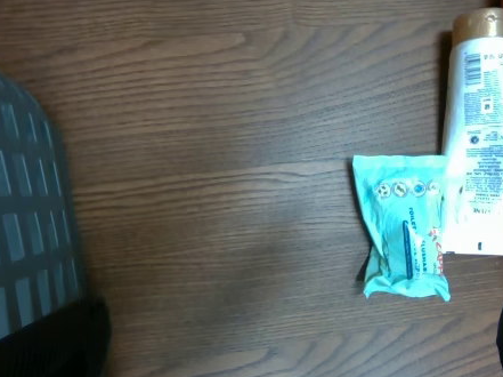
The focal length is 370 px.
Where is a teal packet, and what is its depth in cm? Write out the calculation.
Position in the image: (399, 181)
Opposite edges: (399, 157), (403, 294)
Apparent size = √((403 - 399)² + (294 - 157)²) = 137 px
Actual size ≈ 12.0 cm
Distance = focal length · actual size / apparent size = 370 · 12.0 / 137 = 32.4 cm
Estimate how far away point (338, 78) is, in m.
0.344
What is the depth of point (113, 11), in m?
0.325
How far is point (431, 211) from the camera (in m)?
0.318
